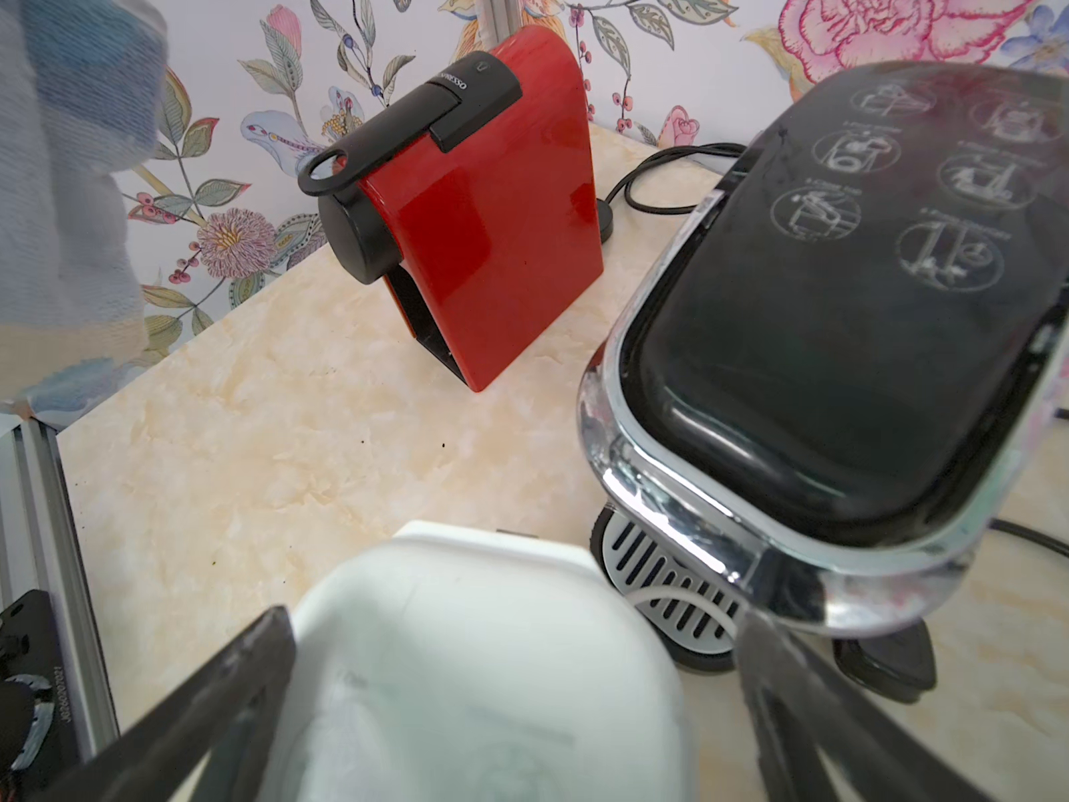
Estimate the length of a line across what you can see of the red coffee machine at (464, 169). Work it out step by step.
Real size ≈ 20.5 cm
Edges: (411, 91), (562, 310)
Apparent size = √((562 - 411)² + (310 - 91)²) = 266 px
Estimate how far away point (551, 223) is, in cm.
36.5
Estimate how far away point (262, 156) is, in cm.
53.5
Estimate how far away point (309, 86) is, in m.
0.53
